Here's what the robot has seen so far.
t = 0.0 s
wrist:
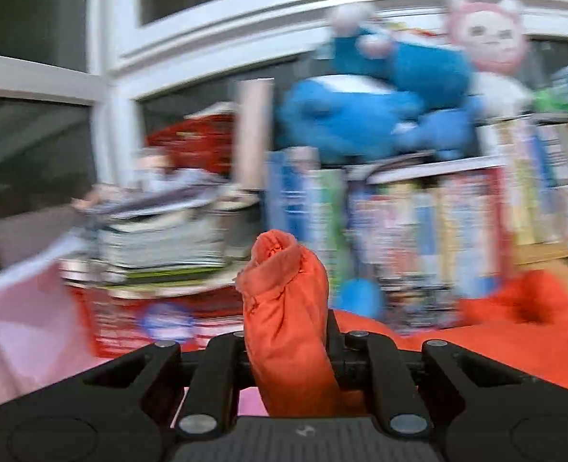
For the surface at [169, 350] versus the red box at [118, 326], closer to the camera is the surface at [169, 350].
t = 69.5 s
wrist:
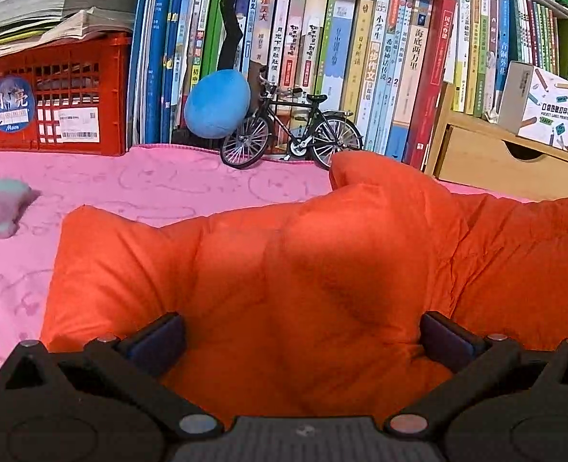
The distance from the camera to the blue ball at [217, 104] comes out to 340 mm.
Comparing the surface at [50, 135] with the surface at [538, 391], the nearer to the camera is the surface at [538, 391].
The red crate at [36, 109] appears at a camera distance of 351 mm.
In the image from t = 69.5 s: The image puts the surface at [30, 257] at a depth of 203 mm.
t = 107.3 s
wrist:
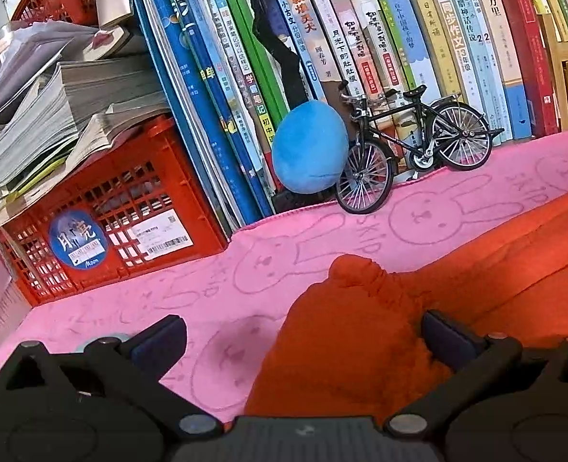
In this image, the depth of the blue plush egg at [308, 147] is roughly 278 mm.
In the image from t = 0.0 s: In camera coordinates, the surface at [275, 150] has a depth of 485 mm.
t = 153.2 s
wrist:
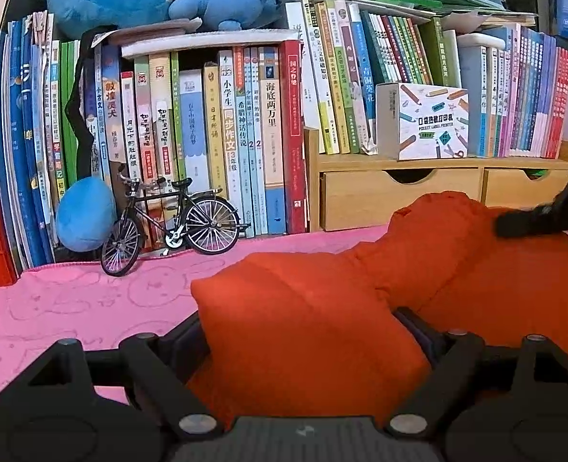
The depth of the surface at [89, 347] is 225 mm.
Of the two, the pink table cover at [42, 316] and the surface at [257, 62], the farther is the surface at [257, 62].
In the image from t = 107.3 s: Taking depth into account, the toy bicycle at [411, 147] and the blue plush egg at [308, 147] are 97 mm apart.
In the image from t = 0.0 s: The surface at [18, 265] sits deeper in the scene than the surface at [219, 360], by 371 mm.
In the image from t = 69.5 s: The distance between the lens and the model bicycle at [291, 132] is 399 mm.
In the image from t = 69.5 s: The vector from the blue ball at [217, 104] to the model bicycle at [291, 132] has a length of 98 mm.
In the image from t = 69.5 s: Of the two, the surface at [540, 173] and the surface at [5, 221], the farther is the surface at [540, 173].
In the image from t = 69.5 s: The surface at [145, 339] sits 106 mm from the camera.
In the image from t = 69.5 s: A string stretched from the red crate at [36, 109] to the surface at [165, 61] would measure 183 mm.
